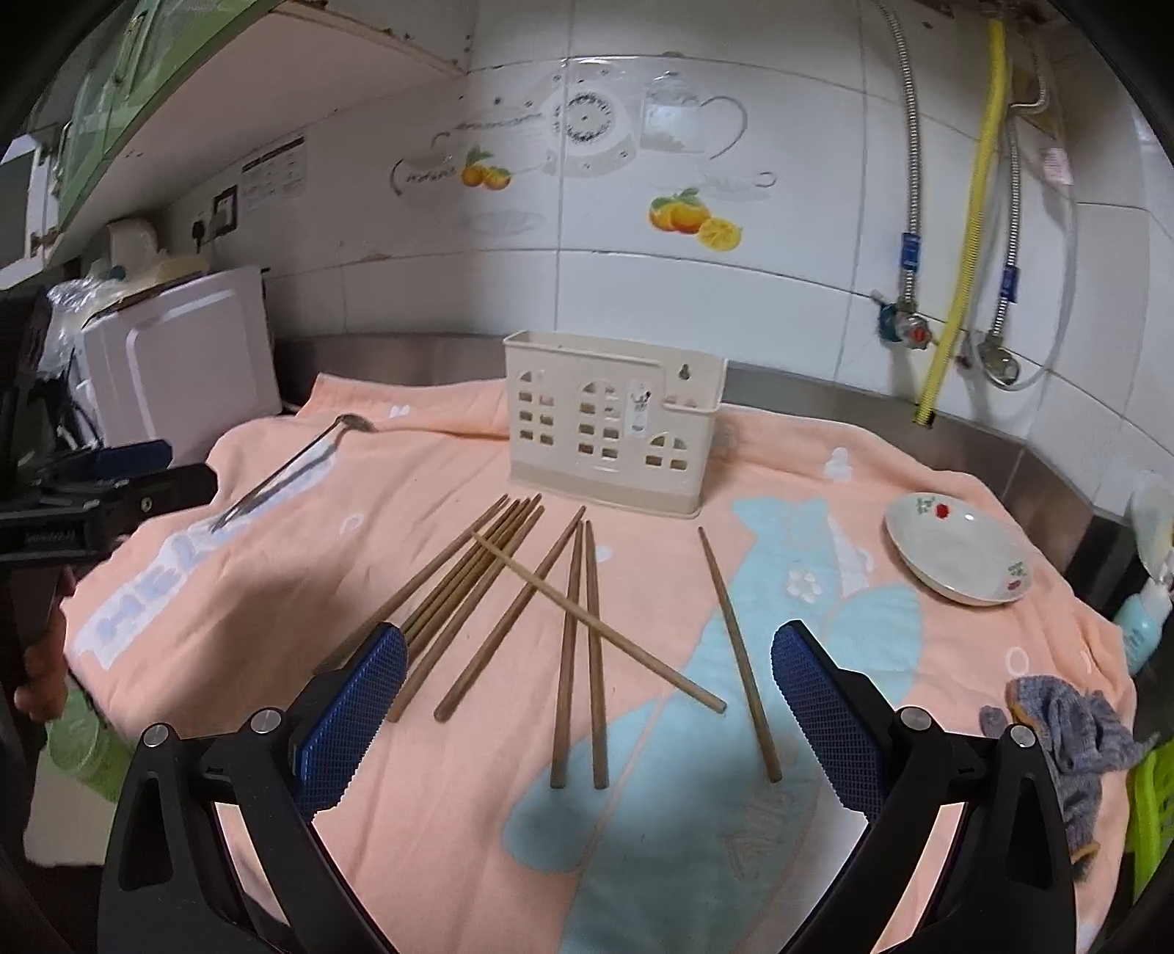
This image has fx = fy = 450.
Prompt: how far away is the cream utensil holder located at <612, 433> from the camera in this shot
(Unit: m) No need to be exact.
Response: Looks like 0.39 metres.

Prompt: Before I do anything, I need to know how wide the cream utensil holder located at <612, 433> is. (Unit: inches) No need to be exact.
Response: Somewhere near 7 inches.

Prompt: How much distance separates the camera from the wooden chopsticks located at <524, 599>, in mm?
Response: The camera is 309 millimetres from the wooden chopsticks located at <524, 599>.

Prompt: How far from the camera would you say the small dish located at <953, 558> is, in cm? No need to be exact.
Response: Around 35 centimetres.

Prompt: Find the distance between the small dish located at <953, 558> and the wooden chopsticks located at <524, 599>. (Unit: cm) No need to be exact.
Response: Roughly 42 centimetres.

